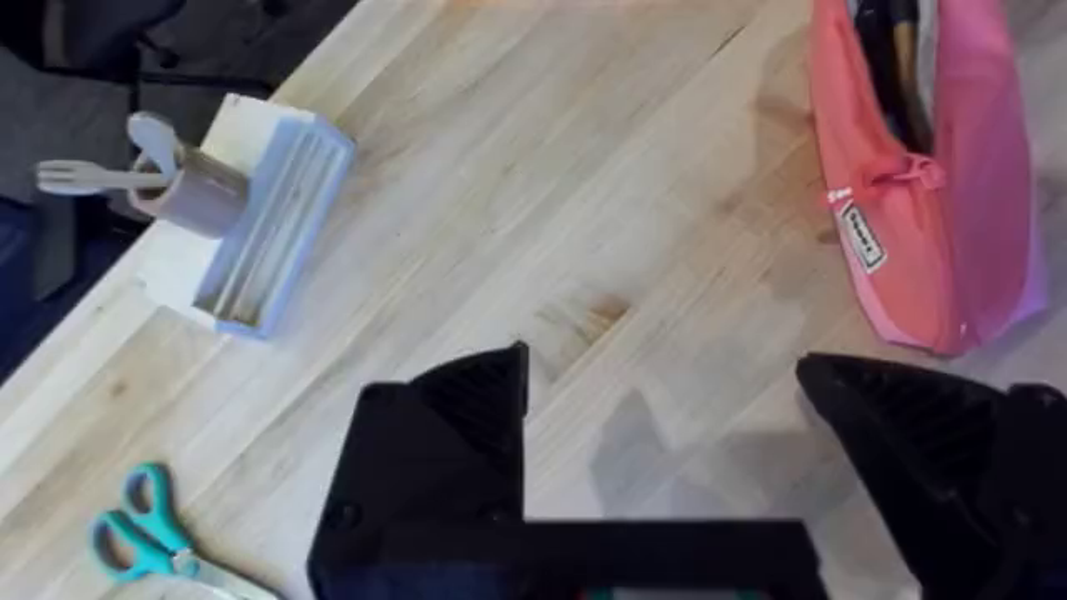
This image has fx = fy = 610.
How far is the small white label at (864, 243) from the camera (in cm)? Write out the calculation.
Real size ≈ 3.3 cm
Edge pixels: (843, 209), (878, 265)
Size in pixels = sqrt((878 - 843)^2 + (265 - 209)^2) = 66 px
Distance from the camera = focal length * real size / size in pixels = 610 * 3.3 / 66 = 30.5 cm
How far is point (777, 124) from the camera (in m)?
0.376
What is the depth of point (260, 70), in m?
1.843
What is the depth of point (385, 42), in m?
0.508
